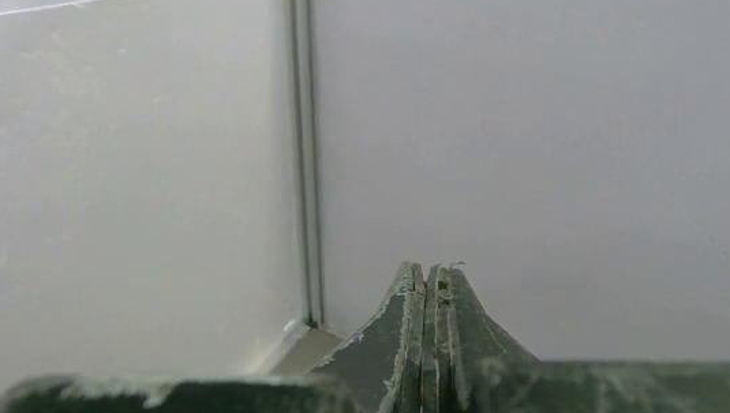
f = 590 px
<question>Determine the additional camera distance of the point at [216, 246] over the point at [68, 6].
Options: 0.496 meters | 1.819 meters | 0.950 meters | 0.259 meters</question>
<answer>0.259 meters</answer>
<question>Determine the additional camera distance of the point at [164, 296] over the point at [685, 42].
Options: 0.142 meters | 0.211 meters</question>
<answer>0.142 meters</answer>
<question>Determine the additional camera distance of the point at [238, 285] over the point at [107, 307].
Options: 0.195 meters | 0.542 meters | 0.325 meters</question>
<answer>0.195 meters</answer>
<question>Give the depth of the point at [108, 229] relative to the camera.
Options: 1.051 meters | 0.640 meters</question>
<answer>0.640 meters</answer>
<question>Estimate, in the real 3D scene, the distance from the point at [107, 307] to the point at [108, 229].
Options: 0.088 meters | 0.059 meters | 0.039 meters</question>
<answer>0.088 meters</answer>
